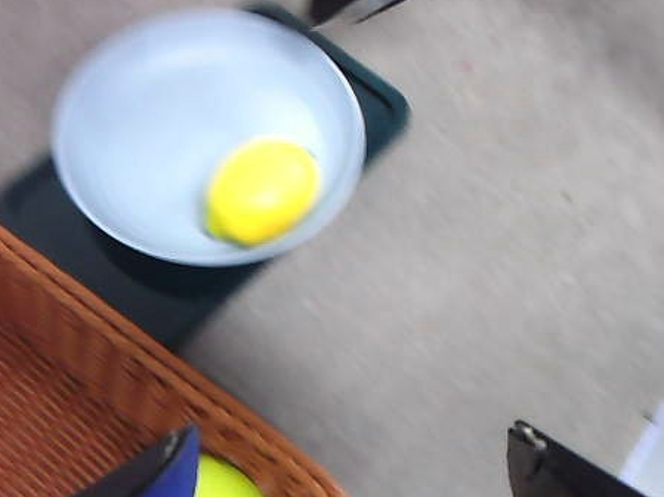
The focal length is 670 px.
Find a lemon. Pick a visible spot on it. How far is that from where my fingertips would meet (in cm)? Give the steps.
Where the fingertips would meet: pixel (355, 445), depth ~ 13.3 cm
Lemon: pixel (263, 190), depth ~ 40.8 cm
Forward = object depth - fingertip depth = 40.8 - 13.3 = 27.5 cm
Right of the fingertips ~ -5.6 cm
Down from the fingertips ~ -10.0 cm
Total distance = sqrt(forward**2 + right**2 + down**2) = sqrt(27.5**2 + (-5.6)**2 + (-10.0)**2) = 29.8 cm
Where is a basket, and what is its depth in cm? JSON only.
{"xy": [21, 389], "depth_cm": 39.3}
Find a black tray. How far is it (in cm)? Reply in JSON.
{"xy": [161, 295], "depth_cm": 42.9}
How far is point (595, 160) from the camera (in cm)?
50.1
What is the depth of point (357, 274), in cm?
44.9
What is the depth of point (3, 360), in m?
0.400
